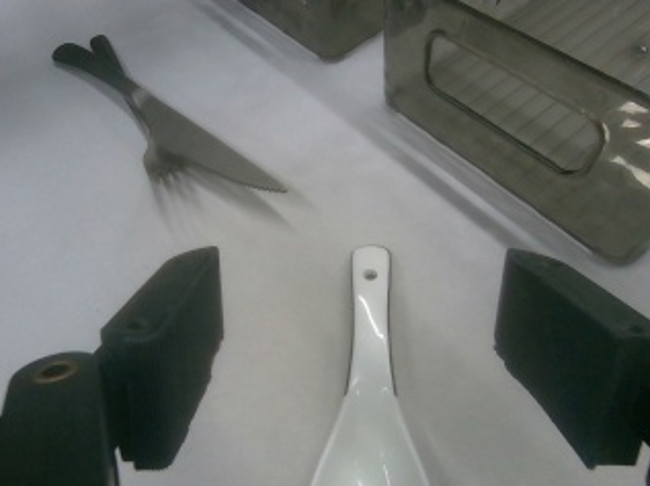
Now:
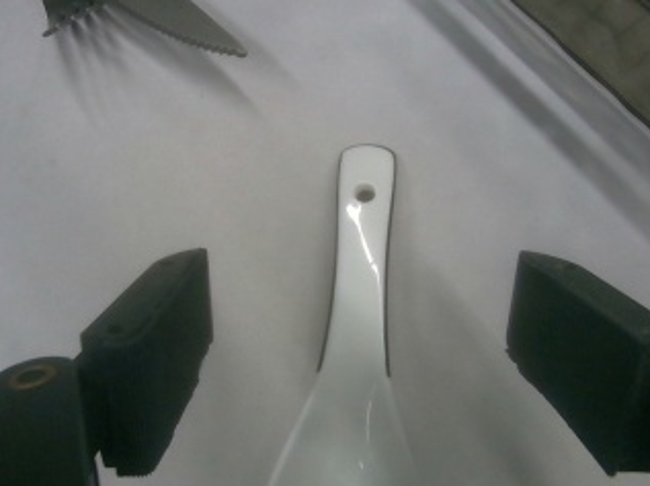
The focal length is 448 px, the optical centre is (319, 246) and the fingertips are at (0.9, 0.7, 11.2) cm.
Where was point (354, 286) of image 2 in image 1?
[367, 333]
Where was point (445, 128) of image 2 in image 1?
[423, 233]
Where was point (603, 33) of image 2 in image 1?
[518, 171]
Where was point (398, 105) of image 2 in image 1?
[389, 220]
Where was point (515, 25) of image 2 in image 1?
[462, 168]
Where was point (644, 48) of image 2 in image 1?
[545, 179]
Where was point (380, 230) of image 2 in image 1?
[382, 298]
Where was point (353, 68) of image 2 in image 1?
[357, 198]
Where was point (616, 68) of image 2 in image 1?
[529, 191]
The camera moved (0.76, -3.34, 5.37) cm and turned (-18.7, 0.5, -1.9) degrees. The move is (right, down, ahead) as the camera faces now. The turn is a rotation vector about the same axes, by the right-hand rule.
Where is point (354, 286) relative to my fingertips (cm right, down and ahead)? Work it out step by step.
In image 1: (367, 333)
Lens distortion: small
Without the rotation = (367, 333) rotated by (18.7, -0.5, 1.9) degrees = (362, 187)
Shift in y = 187 - 286 = -99 px
Pixels from centre = 187 - 246 = -59 px
Depth = (focal length * move down - pixels from centre * move ahead) / shift = (448 * (-3.34) - (-59) * 5.37) / (-99) = (-1496.32 - (-316.83)) / (-99) = -1179.49 / (-99) = 11.9 cm
Right of the camera = (x - centre x) * depth / focal length = (354 - 319) * 11.9 / 448 = 0.9 cm
Down from the camera = (y - centre y) * depth / focal length = (286 - 246) * 11.9 / 448 = 1.1 cm
Offset = (right, down, depth) - fingertips = (0.9, 1.1, 11.9) - (0.9, 0.7, 11.2) = (0.0, 0.4, 0.7) cm
Would the fingertips close on that exact spot? yes
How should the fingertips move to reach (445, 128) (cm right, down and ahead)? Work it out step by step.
In image 1: (423, 233)
Lens distortion: small
Without the rotation = (423, 233) rotated by (18.7, -0.5, 1.9) degrees = (428, 84)
Shift in y = 84 - 128 = -44 px
Pixels from centre = 84 - 246 = -162 px
Depth = (focal length * move down - pixels from centre * move ahead) / shift = (448 * (-3.34) - (-162) * 5.37) / (-44) = (-1496.32 - (-869.94)) / (-44) = -626.38 / (-44) = 14.2 cm
Right of the camera = (x - centre x) * depth / focal length = (445 - 319) * 14.2 / 448 = 4.0 cm
Down from the camera = (y - centre y) * depth / focal length = (128 - 246) * 14.2 / 448 = -3.7 cm
Offset = (right, down, depth) - fingertips = (4.0, -3.7, 14.2) - (0.9, 0.7, 11.2) = (3.1, -4.4, 3.0) cm
Would the fingertips close on that exact spot? no
